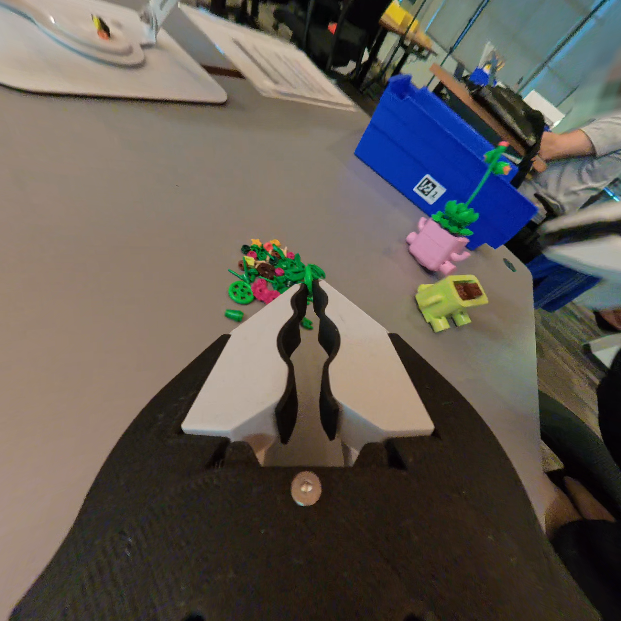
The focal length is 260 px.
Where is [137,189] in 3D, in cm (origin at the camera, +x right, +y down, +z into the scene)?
(-13.0, -9.1, 19.6)

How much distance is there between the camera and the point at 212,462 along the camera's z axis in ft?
0.191

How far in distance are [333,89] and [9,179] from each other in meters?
0.614

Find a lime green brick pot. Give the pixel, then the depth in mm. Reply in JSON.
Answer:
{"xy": [450, 299], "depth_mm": 258}

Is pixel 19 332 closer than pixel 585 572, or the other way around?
pixel 19 332

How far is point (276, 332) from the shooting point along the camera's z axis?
9.6 centimetres

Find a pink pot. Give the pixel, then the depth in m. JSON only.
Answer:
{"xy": [435, 246], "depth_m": 0.315}

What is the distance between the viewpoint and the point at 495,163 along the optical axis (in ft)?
0.886

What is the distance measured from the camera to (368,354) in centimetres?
8.7

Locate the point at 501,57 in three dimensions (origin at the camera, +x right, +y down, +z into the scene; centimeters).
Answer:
(132.4, -175.3, 180.3)

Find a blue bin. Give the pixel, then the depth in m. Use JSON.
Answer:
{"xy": [430, 158], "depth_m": 0.388}

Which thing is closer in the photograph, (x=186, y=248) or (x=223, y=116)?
(x=186, y=248)

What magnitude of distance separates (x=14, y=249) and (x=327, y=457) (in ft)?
0.686

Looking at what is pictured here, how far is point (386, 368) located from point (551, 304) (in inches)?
76.91

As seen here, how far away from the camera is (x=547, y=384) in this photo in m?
1.721

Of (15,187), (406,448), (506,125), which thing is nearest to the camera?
(406,448)

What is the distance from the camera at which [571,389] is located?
184.2 cm

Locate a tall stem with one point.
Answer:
(483,181)

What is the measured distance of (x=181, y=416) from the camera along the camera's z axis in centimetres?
6.7

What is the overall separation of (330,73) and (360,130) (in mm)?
1729

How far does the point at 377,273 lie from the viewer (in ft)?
0.946
